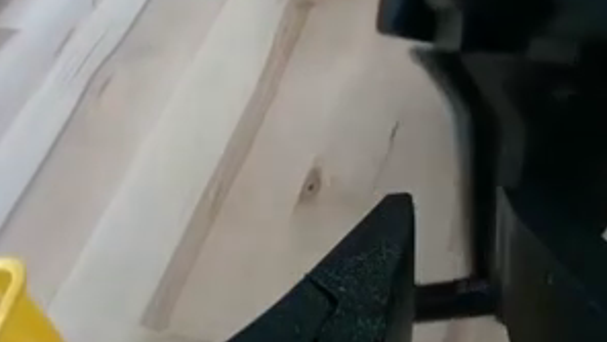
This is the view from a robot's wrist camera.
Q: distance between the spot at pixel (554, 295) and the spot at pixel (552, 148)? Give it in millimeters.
83 mm or so.
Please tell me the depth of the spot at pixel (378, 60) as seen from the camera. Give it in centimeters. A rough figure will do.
Somewhere near 30 cm.
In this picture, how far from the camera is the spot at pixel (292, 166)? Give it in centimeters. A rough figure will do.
I'd say 28 cm.
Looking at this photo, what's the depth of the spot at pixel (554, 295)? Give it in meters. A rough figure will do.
Depth: 0.08 m.
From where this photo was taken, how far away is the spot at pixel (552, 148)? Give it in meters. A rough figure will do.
Looks like 0.15 m.
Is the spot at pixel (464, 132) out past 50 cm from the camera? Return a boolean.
False
